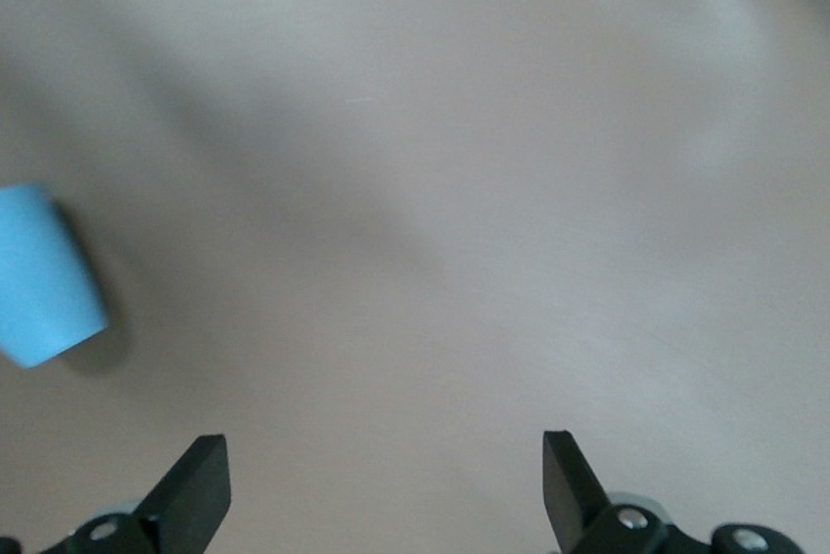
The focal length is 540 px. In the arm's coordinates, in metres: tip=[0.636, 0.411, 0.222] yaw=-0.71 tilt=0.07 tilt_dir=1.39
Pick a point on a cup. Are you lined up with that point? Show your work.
Cup: at (39, 303)
Where the gripper would land: (414, 313)
Offset right in the picture ~ -0.238 m
Offset up in the picture ~ 0.017 m
Picture right, in the arm's axes = (cos(yaw), sin(yaw)) = (cos(-0.71), sin(-0.71)) = (0.758, -0.652)
Picture up, in the arm's axes = (-sin(yaw), cos(yaw)) = (0.652, 0.758)
Move = offset right * picture right + offset up * picture up = -0.238 * (0.758, -0.652) + 0.017 * (0.652, 0.758) = (-0.169, 0.168) m
New position = tip + move = (0.636, 0.411) + (-0.169, 0.168) = (0.467, 0.579) m
Length of the move = sqrt((-0.169)**2 + 0.168**2) = 0.238 m
Lined up (within 0.02 m)? 0.238 >= 0.02, so no
